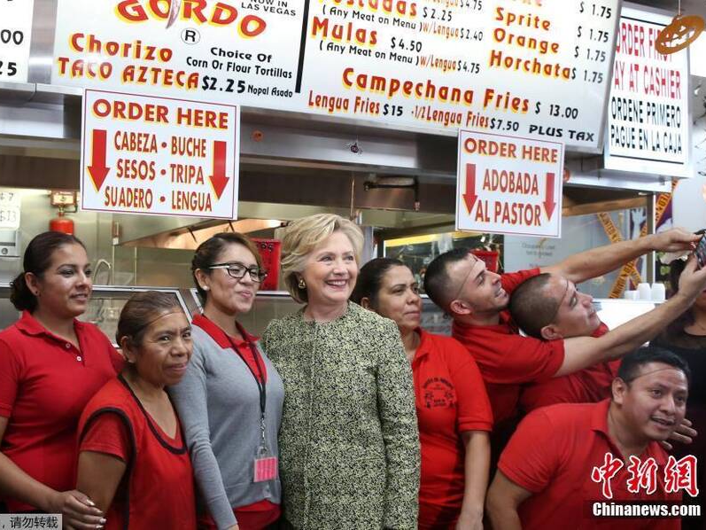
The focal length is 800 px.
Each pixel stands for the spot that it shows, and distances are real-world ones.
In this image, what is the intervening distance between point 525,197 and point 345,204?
1.51 m

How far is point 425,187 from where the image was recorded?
4506 millimetres

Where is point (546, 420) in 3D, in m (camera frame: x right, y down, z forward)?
(0.51, 0.41, 2.13)

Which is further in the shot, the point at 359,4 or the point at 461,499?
the point at 359,4

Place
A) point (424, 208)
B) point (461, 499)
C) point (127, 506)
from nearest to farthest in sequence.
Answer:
point (127, 506) < point (461, 499) < point (424, 208)

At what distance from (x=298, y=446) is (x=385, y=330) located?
15.6 inches

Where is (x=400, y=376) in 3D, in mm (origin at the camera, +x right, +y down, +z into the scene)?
(130, 302, 2162)

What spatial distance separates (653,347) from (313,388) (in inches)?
34.9

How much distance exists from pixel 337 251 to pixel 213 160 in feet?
2.37

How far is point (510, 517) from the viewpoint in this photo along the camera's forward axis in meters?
2.12

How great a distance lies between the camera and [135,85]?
2723mm

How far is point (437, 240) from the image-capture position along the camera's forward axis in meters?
5.56

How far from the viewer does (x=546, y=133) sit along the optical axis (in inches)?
136

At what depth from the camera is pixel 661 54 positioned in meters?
3.70

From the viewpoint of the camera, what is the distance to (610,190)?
392 cm

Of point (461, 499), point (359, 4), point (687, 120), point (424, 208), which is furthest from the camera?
point (424, 208)

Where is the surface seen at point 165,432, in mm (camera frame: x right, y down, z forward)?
(-456, 408, 1928)

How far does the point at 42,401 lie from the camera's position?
76.0 inches

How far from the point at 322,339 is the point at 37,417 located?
750 mm

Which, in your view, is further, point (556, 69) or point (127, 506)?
point (556, 69)

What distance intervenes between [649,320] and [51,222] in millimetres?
5904

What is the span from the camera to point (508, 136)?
3.19 meters
